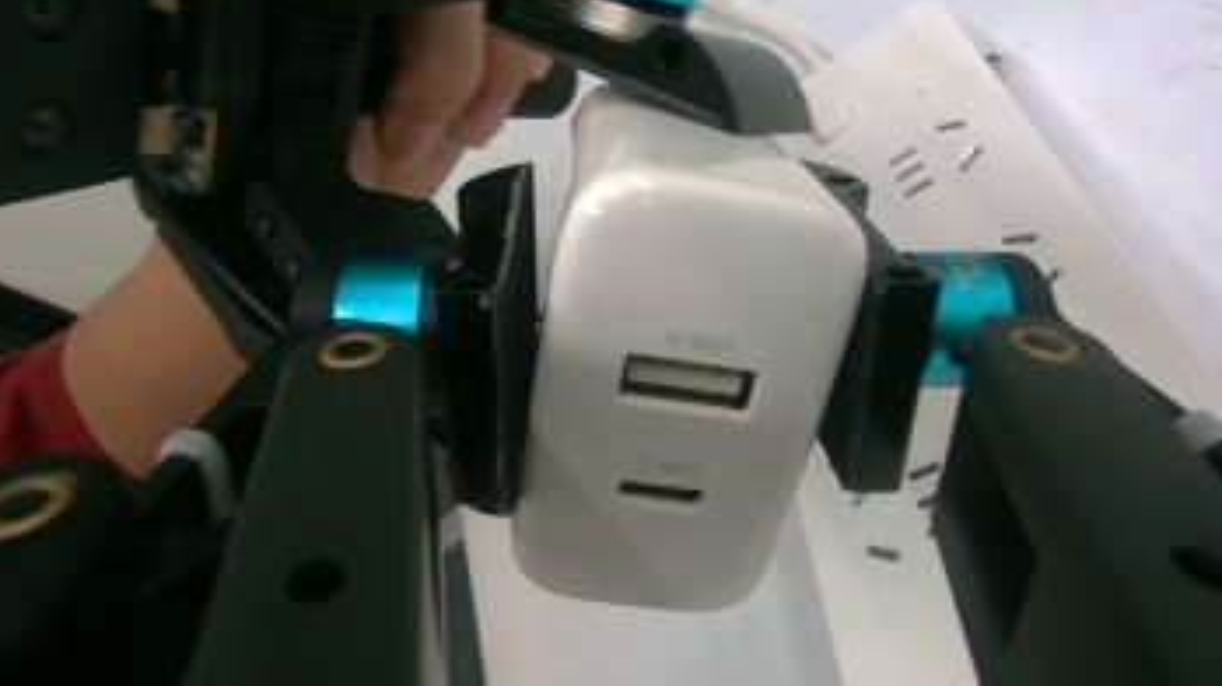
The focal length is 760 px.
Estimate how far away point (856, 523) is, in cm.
16.9
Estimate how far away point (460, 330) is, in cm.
8.6
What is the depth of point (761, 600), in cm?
20.8
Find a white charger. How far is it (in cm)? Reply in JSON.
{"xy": [712, 257], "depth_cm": 8.2}
